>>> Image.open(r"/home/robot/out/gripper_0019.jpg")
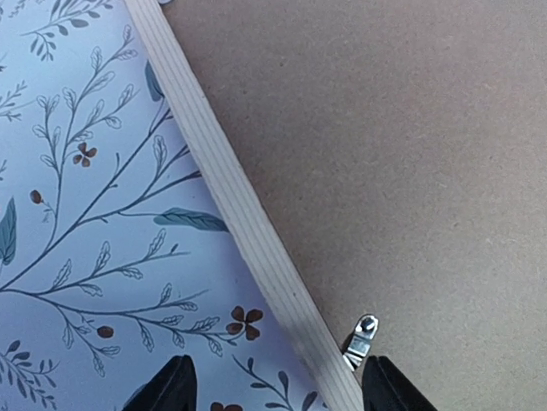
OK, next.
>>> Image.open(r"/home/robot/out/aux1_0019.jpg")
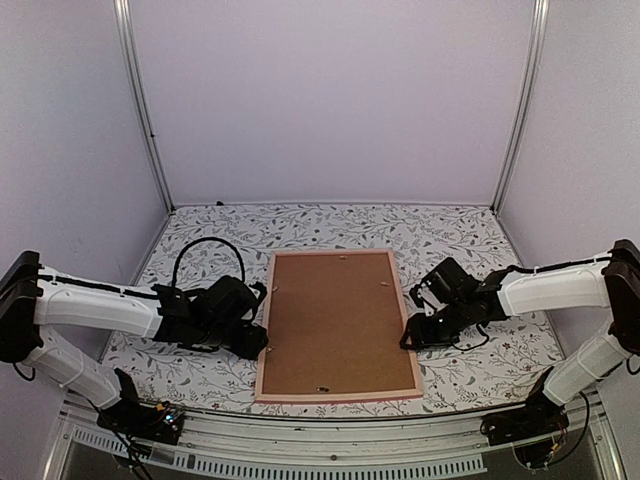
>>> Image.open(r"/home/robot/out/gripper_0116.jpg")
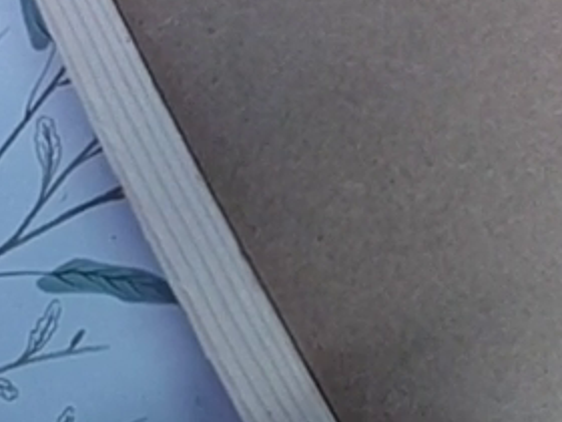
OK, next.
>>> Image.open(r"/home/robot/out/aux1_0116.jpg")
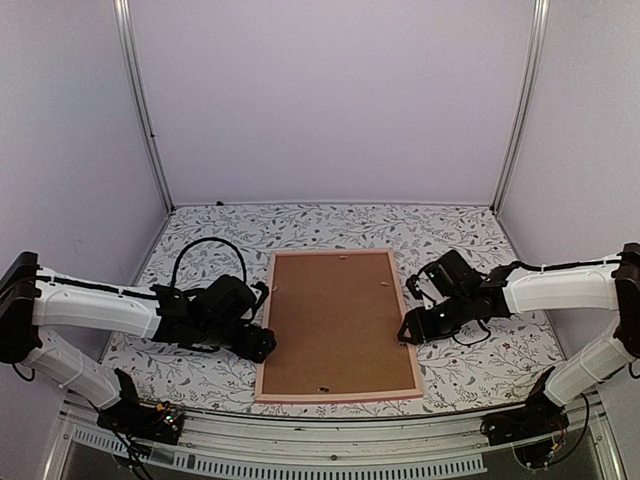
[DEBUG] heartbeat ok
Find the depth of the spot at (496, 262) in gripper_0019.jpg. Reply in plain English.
Roughly 12.5 centimetres from the viewpoint.
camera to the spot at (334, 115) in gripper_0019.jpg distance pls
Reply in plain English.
13.2 centimetres from the camera.
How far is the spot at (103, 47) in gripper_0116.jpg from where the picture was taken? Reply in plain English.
That's 13.7 centimetres.
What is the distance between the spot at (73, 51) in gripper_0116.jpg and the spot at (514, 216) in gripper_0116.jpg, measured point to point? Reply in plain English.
Straight line: 9.7 centimetres.
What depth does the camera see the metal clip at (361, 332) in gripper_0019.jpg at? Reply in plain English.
It's about 12.1 centimetres away.
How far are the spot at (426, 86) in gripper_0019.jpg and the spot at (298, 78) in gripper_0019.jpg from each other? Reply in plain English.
The distance is about 5.7 centimetres.
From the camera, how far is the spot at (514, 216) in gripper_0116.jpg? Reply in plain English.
That's 13.0 centimetres.
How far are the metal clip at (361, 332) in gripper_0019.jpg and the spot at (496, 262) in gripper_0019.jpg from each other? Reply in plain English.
6.8 centimetres or so.
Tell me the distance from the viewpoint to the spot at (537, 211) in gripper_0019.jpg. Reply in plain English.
I'd estimate 12.7 centimetres.
